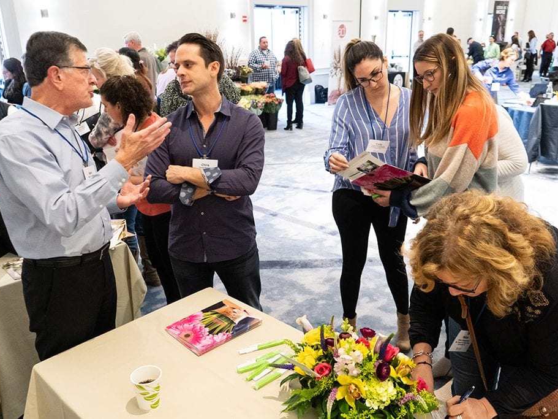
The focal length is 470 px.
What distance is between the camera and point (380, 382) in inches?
42.4

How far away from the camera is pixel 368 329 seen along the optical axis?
1224mm

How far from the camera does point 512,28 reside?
20.9 m

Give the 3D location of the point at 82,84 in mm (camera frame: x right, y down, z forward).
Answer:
(-664, -420, 1589)

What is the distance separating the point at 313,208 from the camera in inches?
188

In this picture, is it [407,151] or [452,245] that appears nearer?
[452,245]

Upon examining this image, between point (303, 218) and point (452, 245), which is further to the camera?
point (303, 218)

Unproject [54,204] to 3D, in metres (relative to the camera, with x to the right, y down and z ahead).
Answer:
(-0.66, -0.01, 1.39)

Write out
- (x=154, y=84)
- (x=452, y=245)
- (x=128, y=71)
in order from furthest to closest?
(x=154, y=84) > (x=128, y=71) > (x=452, y=245)

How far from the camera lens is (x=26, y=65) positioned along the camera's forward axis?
153 cm

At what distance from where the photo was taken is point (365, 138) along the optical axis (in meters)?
2.19

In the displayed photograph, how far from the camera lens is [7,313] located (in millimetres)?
2023

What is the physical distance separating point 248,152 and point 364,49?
0.72 metres

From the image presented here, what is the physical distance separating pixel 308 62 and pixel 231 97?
5.84 metres

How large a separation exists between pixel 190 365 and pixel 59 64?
104 centimetres

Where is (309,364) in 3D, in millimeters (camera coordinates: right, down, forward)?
(76, 382, 1156)

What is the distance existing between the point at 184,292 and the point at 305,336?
974 millimetres

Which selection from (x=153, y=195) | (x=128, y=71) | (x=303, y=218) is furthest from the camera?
(x=303, y=218)

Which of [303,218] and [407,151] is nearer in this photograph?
[407,151]

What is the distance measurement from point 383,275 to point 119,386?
2403 mm

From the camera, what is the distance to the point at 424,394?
110cm

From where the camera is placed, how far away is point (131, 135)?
5.05 ft

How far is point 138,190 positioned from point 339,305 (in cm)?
169
